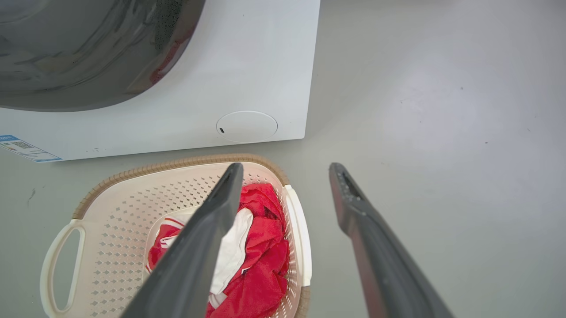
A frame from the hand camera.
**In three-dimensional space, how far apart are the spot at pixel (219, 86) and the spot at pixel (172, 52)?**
Roughly 12.2 cm in a straight line.

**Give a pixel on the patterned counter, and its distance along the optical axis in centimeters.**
I don't see the patterned counter anywhere in the frame.

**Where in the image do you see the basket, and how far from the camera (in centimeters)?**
(124, 208), 34.2 cm

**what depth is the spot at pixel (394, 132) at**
51.0 cm, roughly.

